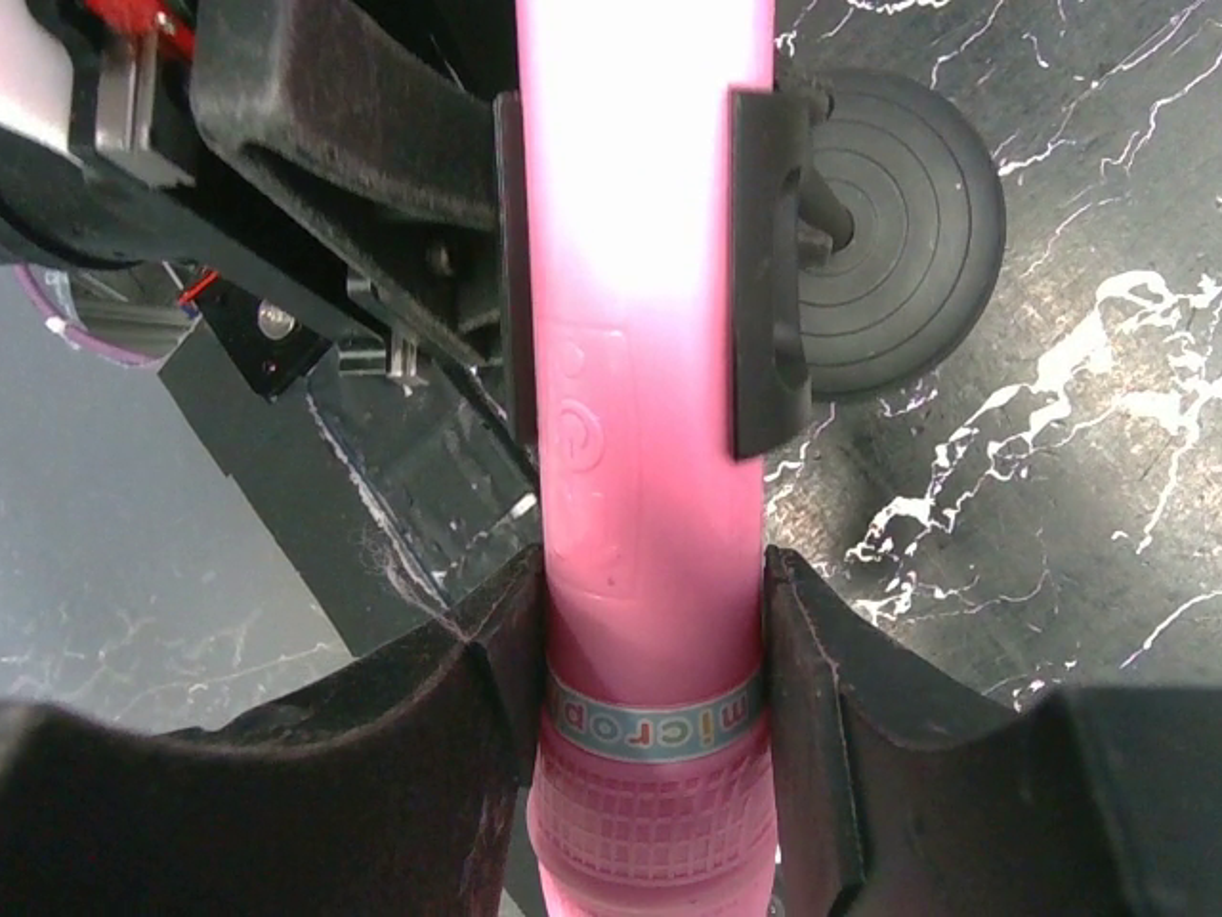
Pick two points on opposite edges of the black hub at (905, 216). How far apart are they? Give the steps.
Actual span ≈ 10.2 cm
Edges: (890, 389), (918, 84)
Span in the image = sqrt((918 - 890)^2 + (389 - 84)^2) = 306 px
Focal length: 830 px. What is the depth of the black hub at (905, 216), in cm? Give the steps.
Depth = focal length * actual span / span in the image = 830 * 10.2 / 306 = 27.7 cm
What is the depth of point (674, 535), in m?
0.11
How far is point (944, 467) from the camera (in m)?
0.29
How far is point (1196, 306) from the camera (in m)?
0.26
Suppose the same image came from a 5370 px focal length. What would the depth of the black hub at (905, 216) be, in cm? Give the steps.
Depth = focal length * actual span / span in the image = 5370 * 10.2 / 306 = 179.0 cm
